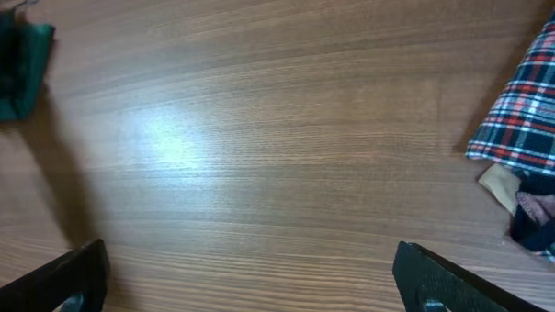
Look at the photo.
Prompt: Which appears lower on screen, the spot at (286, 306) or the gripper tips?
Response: the spot at (286, 306)

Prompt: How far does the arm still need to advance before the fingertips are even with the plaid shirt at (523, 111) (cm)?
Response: 22.3 centimetres

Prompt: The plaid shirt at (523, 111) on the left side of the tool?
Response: no

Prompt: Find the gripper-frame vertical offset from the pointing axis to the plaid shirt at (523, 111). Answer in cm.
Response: down: 2.3 centimetres

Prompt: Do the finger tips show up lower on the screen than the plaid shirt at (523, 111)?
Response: yes

